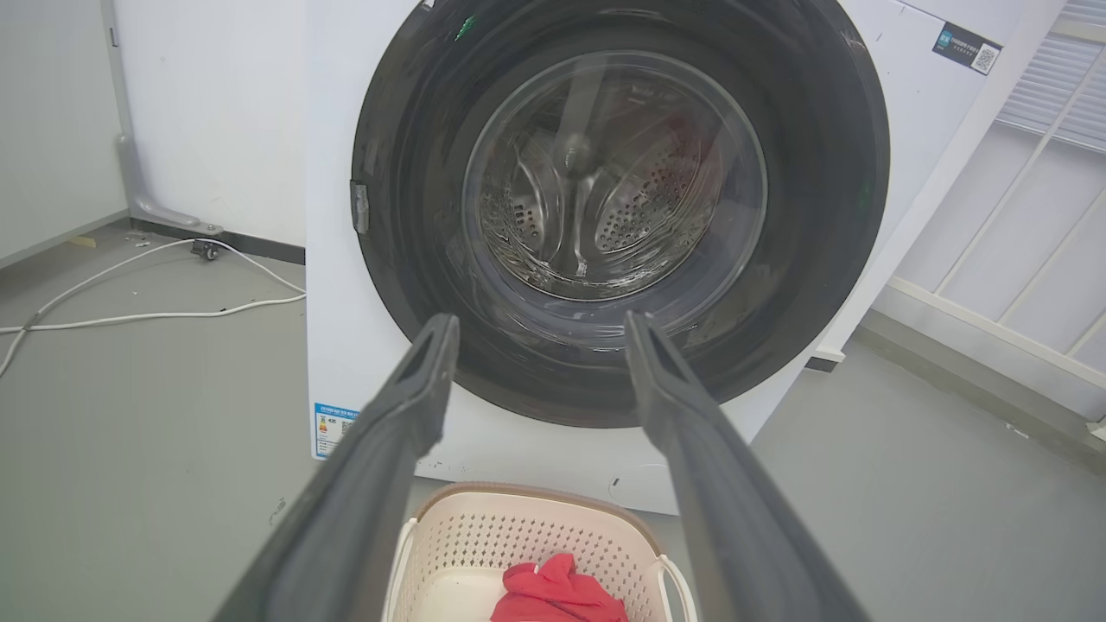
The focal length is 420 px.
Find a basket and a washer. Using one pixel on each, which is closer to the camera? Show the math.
Basket: pixel (486, 528), depth ≈ 54.3 cm
Washer: pixel (597, 158), depth ≈ 45.7 cm
Depths: 45.7 < 54.3
Closer to the camera: washer
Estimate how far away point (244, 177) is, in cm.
99.4
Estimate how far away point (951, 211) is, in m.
1.377
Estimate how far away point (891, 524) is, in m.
0.824
